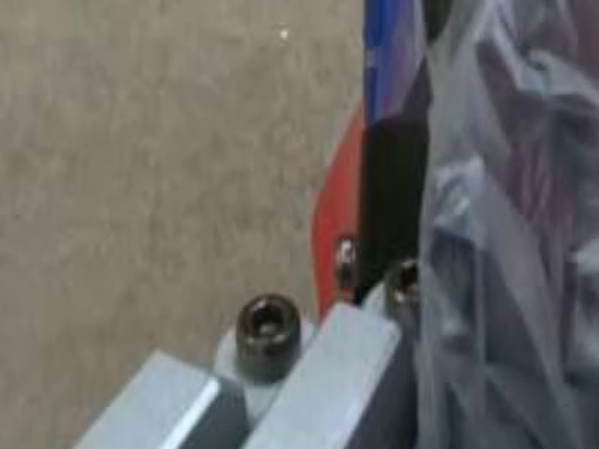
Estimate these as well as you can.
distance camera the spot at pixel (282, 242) In camera coordinates, the spot at pixel (282, 242) has a depth of 49.9 centimetres.
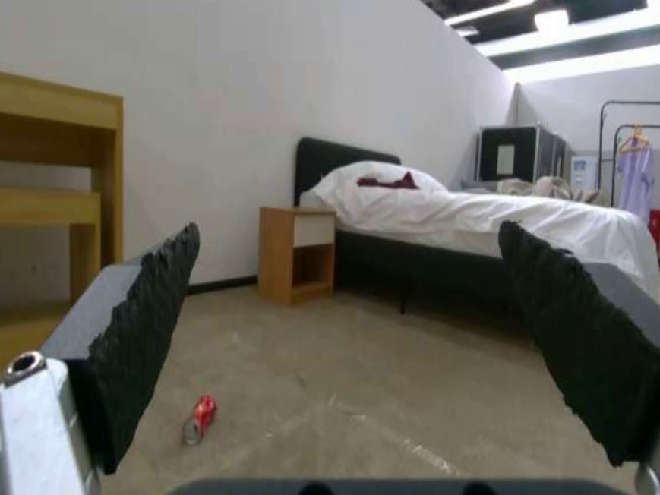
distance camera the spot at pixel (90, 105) In camera coordinates, the spot at pixel (90, 105) has a depth of 145.6 centimetres.
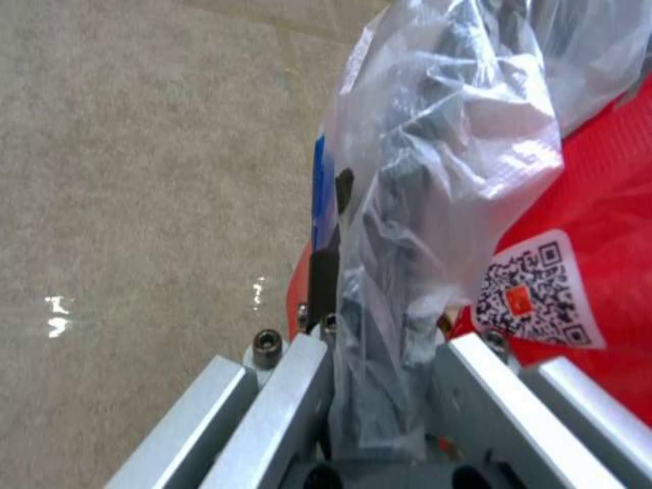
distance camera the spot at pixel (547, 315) In camera coordinates, the spot at pixel (547, 315) has a depth of 9.8 centimetres.
